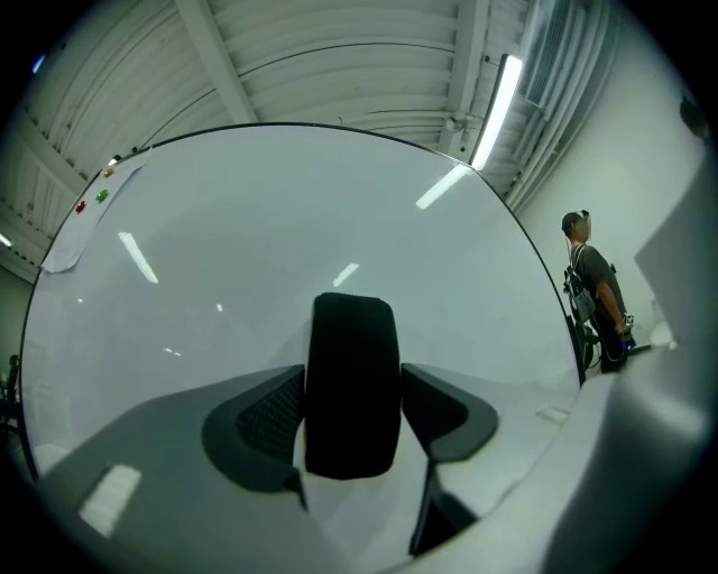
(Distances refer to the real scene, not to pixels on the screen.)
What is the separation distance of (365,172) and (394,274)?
6.12 inches

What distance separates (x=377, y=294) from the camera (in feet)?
0.428

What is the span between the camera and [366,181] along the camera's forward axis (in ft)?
0.630

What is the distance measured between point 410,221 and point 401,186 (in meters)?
0.070

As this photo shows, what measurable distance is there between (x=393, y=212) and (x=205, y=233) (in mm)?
185

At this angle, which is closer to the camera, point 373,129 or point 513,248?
point 513,248

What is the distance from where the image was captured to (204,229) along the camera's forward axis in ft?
0.365

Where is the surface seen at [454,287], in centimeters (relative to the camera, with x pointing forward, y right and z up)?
(16.0, 9.8, -0.2)

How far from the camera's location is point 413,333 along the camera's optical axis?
0.412 ft

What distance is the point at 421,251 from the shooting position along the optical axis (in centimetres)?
16.6

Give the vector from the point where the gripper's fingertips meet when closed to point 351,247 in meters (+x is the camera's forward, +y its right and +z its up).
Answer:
(0.032, -0.014, 0.086)

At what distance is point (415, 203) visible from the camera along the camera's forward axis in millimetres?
202

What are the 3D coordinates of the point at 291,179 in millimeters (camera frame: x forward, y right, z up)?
(158, -73, 114)

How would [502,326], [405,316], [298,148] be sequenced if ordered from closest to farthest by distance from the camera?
[405,316] < [502,326] < [298,148]

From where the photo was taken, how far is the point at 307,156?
0.185 metres

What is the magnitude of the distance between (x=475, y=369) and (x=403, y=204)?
0.639ft

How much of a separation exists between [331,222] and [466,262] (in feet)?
0.528

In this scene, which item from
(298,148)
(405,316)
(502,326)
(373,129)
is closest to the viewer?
(405,316)

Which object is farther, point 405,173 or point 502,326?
point 405,173

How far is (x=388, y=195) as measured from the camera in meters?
0.192

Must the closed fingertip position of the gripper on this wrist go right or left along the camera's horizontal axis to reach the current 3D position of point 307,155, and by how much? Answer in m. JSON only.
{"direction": "left", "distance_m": 0.075}

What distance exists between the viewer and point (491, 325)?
0.155 m

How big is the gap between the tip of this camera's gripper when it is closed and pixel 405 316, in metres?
0.045

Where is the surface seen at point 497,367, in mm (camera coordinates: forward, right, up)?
(136, 143, -84)

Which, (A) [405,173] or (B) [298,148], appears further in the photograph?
(A) [405,173]

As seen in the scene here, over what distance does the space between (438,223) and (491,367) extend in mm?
176
